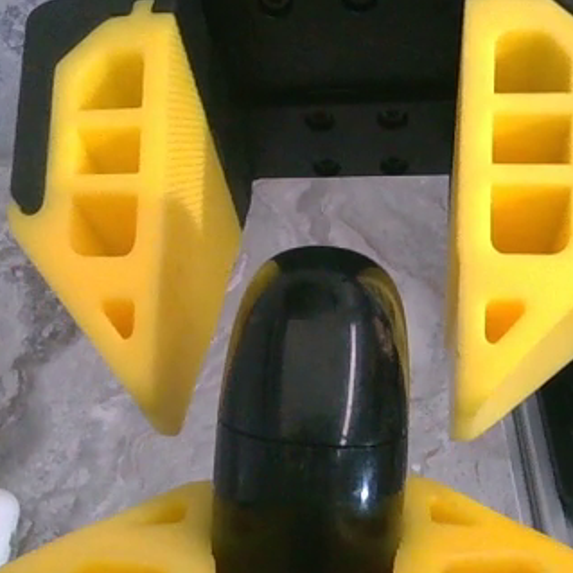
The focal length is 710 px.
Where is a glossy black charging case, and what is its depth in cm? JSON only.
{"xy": [309, 444], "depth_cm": 6.5}
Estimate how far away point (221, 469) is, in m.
0.070
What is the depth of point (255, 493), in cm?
6.6
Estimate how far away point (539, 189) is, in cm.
9.5
